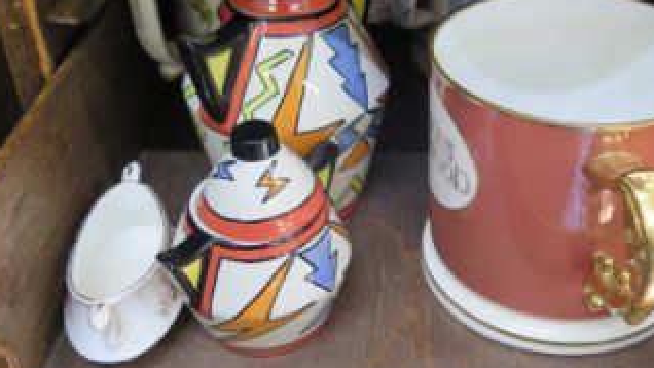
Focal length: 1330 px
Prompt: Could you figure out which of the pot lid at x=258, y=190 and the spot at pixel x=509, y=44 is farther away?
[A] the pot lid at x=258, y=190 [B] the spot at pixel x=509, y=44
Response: B

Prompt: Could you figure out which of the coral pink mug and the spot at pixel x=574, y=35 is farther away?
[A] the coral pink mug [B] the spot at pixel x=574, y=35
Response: B

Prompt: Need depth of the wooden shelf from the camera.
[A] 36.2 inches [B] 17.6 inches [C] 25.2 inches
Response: C

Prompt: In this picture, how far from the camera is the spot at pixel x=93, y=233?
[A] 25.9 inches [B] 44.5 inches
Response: A

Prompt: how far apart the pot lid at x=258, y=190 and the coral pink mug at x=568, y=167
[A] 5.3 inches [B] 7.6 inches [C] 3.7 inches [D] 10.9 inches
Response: A

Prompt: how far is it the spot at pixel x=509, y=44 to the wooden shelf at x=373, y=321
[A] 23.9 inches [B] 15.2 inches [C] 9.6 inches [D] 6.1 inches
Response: D

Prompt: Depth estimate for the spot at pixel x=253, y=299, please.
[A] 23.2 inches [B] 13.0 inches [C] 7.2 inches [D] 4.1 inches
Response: A

